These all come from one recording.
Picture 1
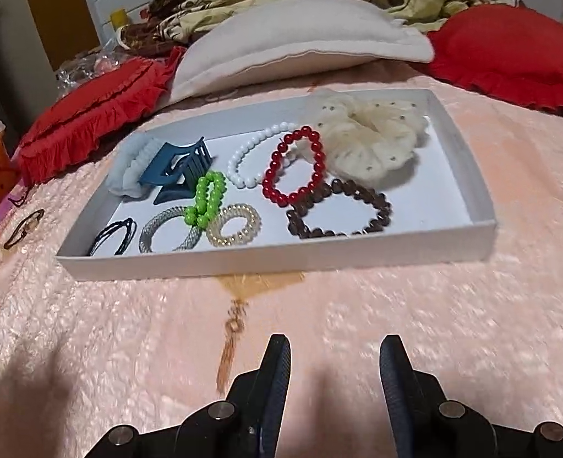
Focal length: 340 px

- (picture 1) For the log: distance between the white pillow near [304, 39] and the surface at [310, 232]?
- 306 millimetres
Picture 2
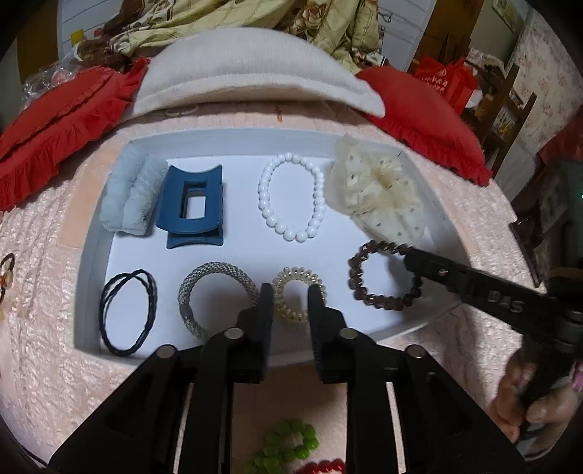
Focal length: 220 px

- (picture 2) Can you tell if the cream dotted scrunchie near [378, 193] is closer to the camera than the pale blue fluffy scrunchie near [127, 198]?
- No
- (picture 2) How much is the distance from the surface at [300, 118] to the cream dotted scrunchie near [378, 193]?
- 191 millimetres
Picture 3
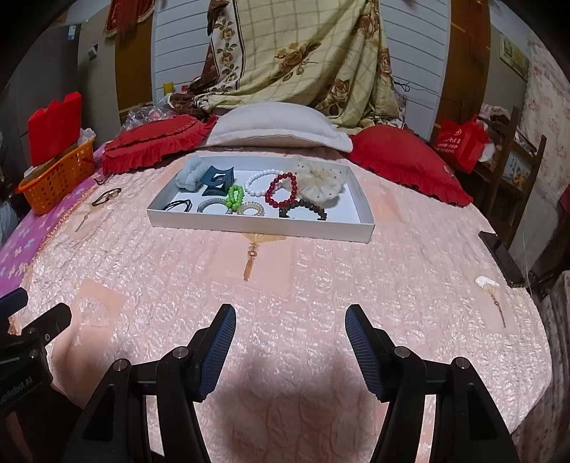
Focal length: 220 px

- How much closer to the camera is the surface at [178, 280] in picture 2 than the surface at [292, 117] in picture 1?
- 216 millimetres
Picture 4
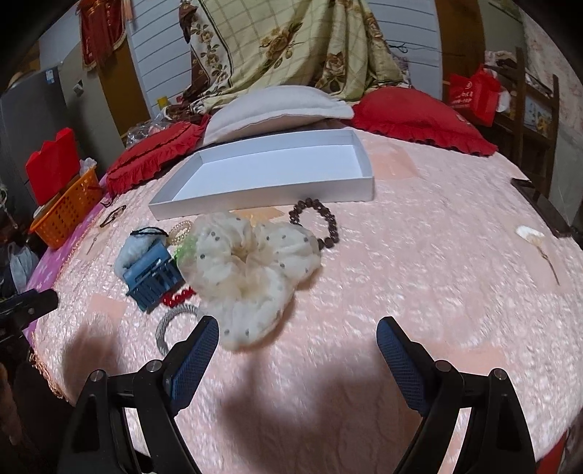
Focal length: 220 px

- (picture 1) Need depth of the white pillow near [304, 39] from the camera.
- 401 millimetres
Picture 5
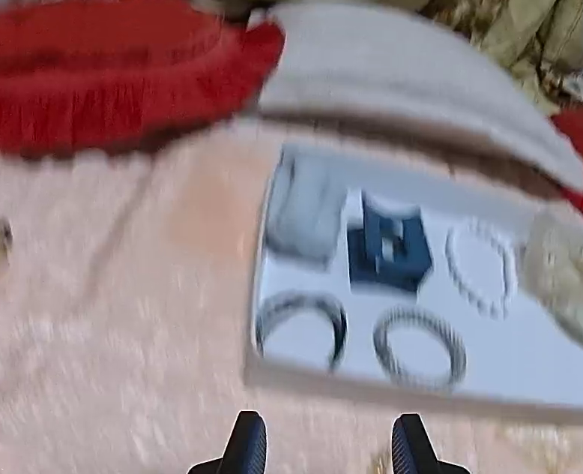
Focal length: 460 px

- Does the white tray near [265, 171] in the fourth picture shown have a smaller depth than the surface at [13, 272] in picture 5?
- No
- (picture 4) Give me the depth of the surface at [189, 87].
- 782 millimetres
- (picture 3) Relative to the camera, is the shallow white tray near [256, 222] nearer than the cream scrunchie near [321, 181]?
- Yes
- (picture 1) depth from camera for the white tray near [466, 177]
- 221 millimetres
